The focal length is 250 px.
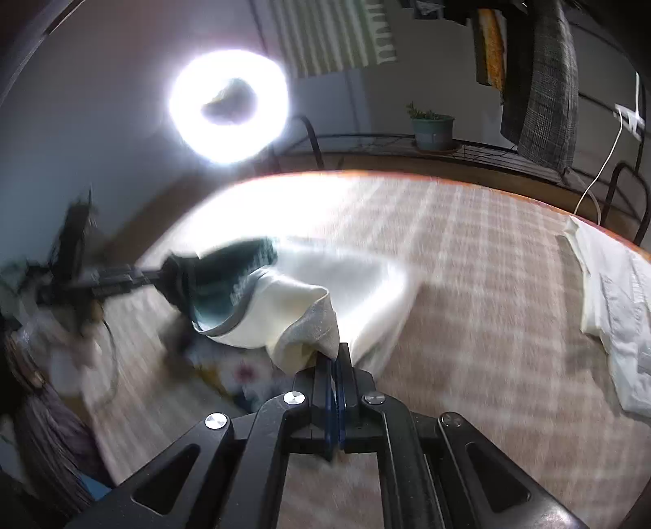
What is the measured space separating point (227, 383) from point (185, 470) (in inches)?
6.14

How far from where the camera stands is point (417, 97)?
1000mm

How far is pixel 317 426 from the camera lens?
7.1cm

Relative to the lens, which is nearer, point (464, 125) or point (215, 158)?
point (215, 158)

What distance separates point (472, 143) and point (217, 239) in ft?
3.00

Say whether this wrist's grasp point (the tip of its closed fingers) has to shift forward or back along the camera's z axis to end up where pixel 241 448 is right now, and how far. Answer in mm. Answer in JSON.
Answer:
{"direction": "back", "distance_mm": 68}

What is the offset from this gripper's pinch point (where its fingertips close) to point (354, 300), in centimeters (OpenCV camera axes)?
(2.4, -2.1, 9.7)

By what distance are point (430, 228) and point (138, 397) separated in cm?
40.6

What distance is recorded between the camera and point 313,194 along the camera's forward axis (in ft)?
1.36

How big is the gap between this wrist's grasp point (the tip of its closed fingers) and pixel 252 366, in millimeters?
98

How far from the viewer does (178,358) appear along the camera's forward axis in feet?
0.77

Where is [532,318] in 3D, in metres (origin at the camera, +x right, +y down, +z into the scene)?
(0.191, 0.033, 0.174)

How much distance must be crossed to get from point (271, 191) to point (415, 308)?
0.39 metres

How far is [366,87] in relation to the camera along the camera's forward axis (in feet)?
3.53

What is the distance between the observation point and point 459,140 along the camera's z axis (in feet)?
2.35

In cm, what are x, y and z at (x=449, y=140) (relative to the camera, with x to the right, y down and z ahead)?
(41.0, -47.8, 67.2)

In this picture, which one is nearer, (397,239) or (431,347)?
(431,347)

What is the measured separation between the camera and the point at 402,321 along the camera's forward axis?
0.679 feet

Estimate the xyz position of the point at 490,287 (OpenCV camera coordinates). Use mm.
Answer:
(159, 4, 208)

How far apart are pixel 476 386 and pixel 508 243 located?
18.3 cm

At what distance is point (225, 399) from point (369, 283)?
0.17m

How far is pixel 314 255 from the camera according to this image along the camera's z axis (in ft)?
0.86

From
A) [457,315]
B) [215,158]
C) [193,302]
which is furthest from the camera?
[215,158]

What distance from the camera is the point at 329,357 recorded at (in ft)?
0.36

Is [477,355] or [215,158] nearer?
[477,355]

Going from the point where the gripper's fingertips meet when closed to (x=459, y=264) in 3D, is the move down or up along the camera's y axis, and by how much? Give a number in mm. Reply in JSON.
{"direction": "up", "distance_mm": 56}

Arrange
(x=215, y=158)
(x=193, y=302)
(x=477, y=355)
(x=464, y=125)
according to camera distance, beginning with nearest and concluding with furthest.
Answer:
(x=477, y=355) → (x=193, y=302) → (x=215, y=158) → (x=464, y=125)
